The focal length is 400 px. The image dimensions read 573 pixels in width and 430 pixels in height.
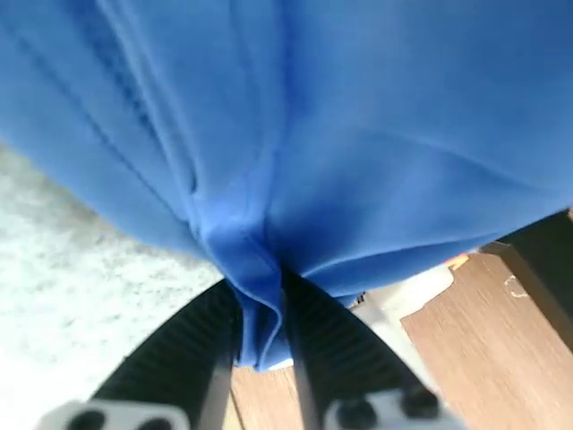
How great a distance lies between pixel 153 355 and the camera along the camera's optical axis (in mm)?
91

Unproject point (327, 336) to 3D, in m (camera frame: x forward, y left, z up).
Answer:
(0.100, -0.011, -0.030)

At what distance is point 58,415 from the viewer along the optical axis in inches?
2.81

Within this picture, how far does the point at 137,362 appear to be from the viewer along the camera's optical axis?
8.9cm

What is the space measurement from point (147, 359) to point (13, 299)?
0.044m

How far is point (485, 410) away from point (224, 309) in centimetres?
36.8

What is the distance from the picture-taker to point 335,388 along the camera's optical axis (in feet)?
0.275

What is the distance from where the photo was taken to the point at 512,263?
0.227m

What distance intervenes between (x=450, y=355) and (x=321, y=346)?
0.341 meters

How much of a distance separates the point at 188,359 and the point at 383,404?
0.043m

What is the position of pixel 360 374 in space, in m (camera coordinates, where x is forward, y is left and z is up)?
(0.087, -0.016, -0.034)

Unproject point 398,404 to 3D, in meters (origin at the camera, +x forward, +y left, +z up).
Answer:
(0.078, -0.022, -0.036)

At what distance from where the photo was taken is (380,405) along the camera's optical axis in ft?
0.256

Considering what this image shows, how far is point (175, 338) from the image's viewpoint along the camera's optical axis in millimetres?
97

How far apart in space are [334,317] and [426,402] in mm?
33

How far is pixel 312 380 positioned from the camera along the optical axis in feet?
0.284

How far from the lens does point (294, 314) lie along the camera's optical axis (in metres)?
0.111

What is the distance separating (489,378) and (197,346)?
1.226 ft
